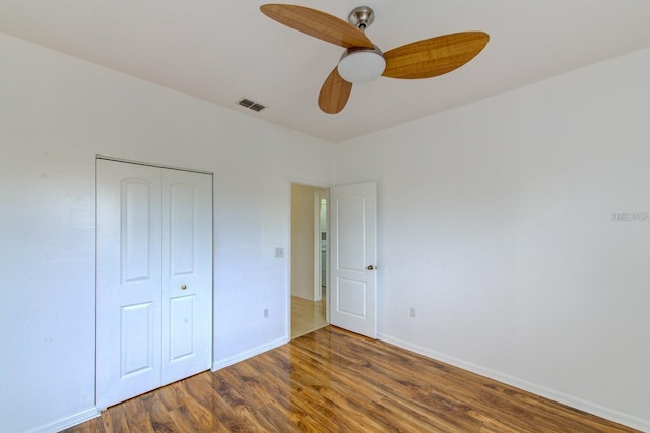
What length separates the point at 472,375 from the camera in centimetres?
268

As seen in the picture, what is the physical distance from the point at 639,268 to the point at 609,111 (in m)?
1.22

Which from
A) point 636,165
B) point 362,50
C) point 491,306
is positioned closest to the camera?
point 362,50

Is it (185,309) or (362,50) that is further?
(185,309)

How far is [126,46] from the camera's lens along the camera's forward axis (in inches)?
76.2

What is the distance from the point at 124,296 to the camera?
226cm

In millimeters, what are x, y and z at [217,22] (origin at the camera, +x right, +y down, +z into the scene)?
(-676, -1221, 1702)

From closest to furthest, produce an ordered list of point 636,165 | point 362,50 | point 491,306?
point 362,50, point 636,165, point 491,306

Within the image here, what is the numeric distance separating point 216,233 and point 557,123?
10.9 feet

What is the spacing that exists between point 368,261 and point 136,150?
9.13ft

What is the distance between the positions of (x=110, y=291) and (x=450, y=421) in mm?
2859

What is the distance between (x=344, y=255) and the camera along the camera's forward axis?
3865 millimetres

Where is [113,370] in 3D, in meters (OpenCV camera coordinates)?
(-1.72, 1.25, 2.19)

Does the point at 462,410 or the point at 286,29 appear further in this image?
the point at 462,410

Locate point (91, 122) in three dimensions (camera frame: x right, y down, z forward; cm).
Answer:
(-185, -75, 214)

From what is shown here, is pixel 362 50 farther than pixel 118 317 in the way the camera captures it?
No

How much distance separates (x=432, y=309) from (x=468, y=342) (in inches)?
17.9

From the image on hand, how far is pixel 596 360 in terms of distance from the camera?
214 cm

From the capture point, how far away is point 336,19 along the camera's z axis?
3.97 ft

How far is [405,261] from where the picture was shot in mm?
3316

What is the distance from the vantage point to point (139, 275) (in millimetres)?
2334

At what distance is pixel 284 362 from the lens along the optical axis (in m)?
2.93

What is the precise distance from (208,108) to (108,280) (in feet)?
6.02
